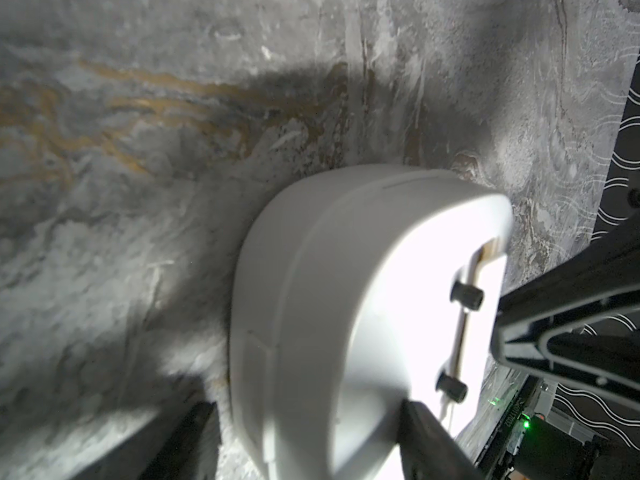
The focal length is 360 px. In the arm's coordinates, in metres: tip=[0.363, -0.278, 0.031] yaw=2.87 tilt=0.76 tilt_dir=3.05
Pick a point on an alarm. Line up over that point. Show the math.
Alarm: at (332, 307)
Spot straight below the gripper: (311, 426)
Error right in the picture ≈ -0.005 m, ignoring height (the point only appears right of the landing spot because of the viewpoint)
Error up in the picture ≈ 0.042 m
Picture right, in the arm's axes = (cos(yaw), sin(yaw)) = (cos(2.87), sin(2.87)) = (-0.963, 0.268)
Picture up, in the arm's axes = (-sin(yaw), cos(yaw)) = (-0.268, -0.963)
Move = error right * picture right + error up * picture up = -0.005 * (-0.963, 0.268) + 0.042 * (-0.268, -0.963) = (-0.006, -0.042) m
Goal = tip + move = (0.363, -0.278) + (-0.006, -0.042) = (0.357, -0.320) m
Distance to move = sqrt((-0.006)^2 + (-0.042)^2) = 0.042 m
Lined up before the move (within 0.02 m)? 0.042 >= 0.02, so no
